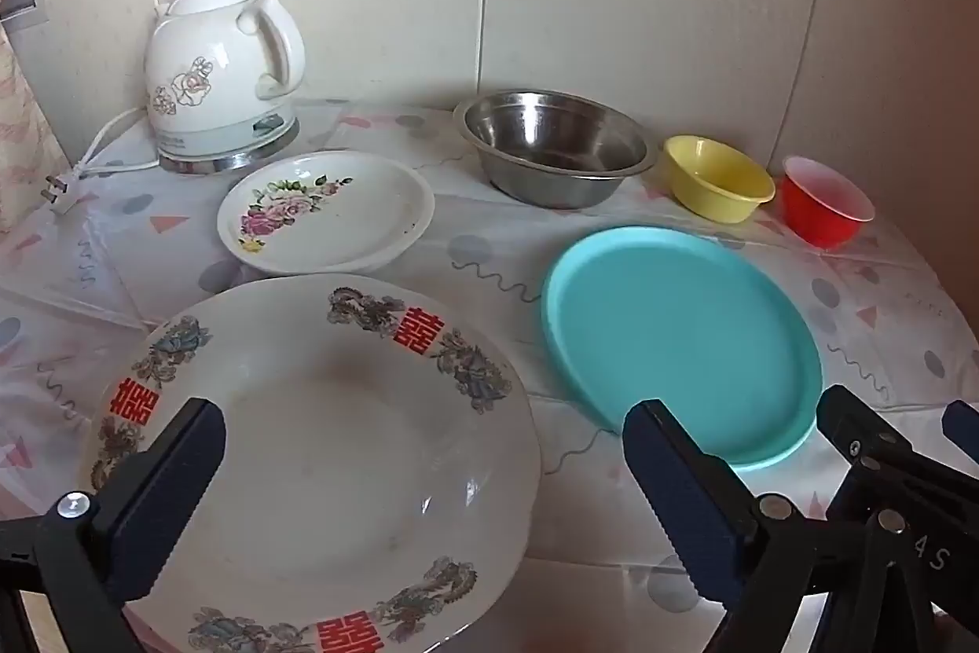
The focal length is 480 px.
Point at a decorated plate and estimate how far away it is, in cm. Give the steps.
Position in the image: (328, 210)
Edges: (218, 217), (433, 206)
Size in pixels = √((433 − 218)² + (217 − 206)²) = 215 px
Physical size ≈ 15.8 cm
Depth = focal length × physical size / size in pixels = 480 × 15.8 / 215 = 35.3 cm
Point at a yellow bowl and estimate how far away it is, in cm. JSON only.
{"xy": [721, 192], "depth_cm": 34.2}
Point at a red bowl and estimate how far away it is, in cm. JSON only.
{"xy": [826, 210], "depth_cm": 32.0}
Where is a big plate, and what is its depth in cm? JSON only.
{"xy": [651, 313], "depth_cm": 28.9}
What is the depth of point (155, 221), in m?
0.35
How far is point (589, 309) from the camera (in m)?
0.29
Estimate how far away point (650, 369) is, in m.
0.25
